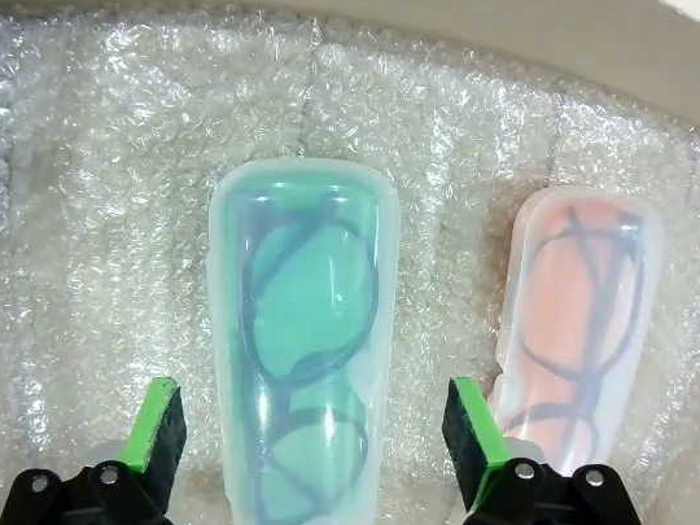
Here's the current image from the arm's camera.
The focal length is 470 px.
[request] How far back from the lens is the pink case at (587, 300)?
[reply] Close to 15.7 cm.
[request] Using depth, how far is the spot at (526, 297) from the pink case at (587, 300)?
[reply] Best guess: 2.4 cm.
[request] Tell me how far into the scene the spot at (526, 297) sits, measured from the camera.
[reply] It's about 15.9 cm away.
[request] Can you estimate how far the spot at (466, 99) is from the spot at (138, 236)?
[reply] Looks like 12.7 cm.
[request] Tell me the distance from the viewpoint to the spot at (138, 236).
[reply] It's roughly 15.9 cm from the lens.
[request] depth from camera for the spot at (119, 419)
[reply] 17.5 cm from the camera.
